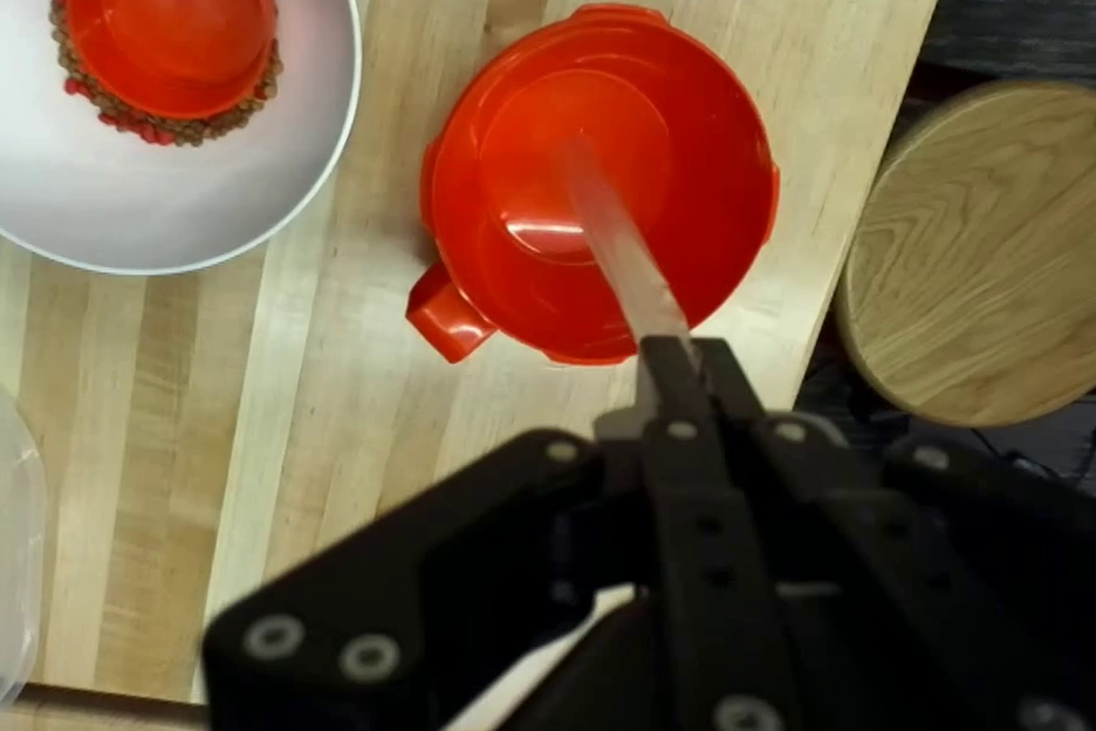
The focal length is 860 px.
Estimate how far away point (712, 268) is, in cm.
38.0
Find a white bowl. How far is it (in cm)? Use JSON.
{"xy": [104, 204], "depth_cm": 36.1}
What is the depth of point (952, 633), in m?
0.080
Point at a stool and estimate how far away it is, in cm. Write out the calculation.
Pixel: (1012, 250)
Opposite edges: (958, 426), (1072, 84)
Apparent size = √((1072 − 958)² + (426 − 84)²) = 360 px
True size ≈ 32.8 cm
Depth = focal length × true size ÷ apparent size = 860 × 32.8 ÷ 360 = 78.4 cm
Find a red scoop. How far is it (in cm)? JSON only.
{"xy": [170, 9], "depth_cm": 35.1}
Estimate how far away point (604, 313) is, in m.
0.406
